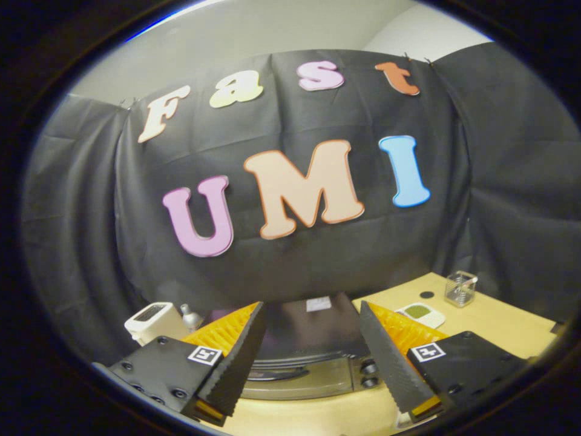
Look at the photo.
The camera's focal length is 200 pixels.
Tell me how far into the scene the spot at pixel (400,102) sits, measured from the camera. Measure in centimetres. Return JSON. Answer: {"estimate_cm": 61.6}
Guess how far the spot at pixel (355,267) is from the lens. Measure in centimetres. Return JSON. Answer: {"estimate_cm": 66.2}
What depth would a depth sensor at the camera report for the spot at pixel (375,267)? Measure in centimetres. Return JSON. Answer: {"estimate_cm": 66.1}
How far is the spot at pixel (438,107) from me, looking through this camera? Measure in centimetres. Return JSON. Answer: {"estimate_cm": 59.9}
